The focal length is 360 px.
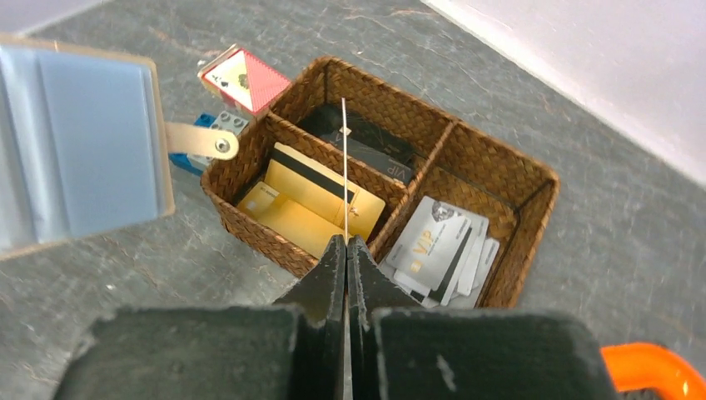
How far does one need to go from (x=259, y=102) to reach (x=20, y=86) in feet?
0.829

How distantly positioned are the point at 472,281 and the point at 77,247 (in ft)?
1.222

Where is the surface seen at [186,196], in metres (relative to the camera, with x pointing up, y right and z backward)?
(0.005, -0.169, -0.369)

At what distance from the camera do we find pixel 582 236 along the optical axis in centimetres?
37.6

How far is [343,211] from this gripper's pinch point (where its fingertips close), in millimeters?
194

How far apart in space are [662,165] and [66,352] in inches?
25.48

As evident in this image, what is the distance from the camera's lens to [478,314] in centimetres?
3.4

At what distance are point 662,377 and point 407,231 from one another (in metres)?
0.237

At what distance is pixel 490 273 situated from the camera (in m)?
0.345

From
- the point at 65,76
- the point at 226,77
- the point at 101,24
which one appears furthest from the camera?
the point at 101,24

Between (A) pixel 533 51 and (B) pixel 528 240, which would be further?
(A) pixel 533 51

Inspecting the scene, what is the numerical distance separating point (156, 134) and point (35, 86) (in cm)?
6.4

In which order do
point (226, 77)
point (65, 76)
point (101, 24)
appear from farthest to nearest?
1. point (101, 24)
2. point (226, 77)
3. point (65, 76)

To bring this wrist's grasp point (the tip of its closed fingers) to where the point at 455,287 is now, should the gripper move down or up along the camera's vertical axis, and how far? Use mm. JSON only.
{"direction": "down", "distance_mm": 62}

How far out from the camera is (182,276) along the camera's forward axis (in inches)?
13.06

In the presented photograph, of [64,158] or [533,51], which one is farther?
[533,51]

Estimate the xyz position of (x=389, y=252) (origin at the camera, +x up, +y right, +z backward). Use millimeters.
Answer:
(-49, 36, -342)

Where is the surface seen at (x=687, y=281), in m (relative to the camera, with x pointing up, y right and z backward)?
(-0.081, 0.339, -0.361)

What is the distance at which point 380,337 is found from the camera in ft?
0.111

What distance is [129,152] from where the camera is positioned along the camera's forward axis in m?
0.212

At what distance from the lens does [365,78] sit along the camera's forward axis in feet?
1.176

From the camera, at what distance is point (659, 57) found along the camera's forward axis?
1.298 ft

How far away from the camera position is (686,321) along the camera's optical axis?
0.342 m

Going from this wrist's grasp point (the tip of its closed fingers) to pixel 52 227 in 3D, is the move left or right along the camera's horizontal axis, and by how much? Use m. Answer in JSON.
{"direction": "left", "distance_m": 0.150}

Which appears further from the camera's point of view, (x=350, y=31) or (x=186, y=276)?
(x=350, y=31)

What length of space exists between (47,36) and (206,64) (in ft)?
0.690

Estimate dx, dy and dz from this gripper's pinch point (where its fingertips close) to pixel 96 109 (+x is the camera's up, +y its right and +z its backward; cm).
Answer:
(6.6, -13.6, -4.3)
